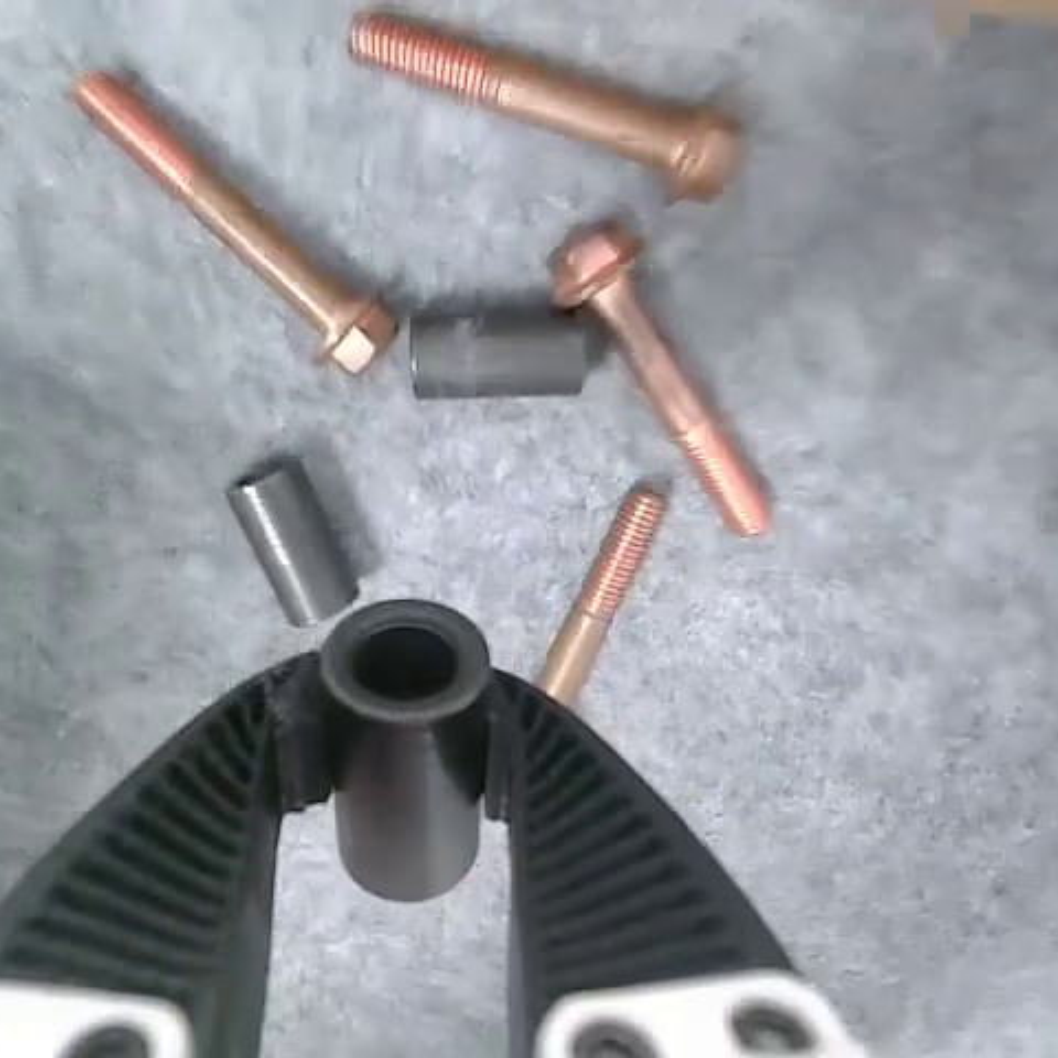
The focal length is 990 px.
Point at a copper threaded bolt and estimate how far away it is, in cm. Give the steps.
Pixel: (684, 142)
Endpoints: (351, 52), (738, 166)
Size in pixels = √((738 − 351)² + (166 − 52)²) = 403 px
Actual size ≈ 7.5 cm
Depth = focal length × actual size / size in pixels = 990 × 7.5 / 403 = 18.4 cm
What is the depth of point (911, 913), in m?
0.256
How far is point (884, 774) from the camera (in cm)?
24.3
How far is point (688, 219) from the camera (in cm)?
20.1
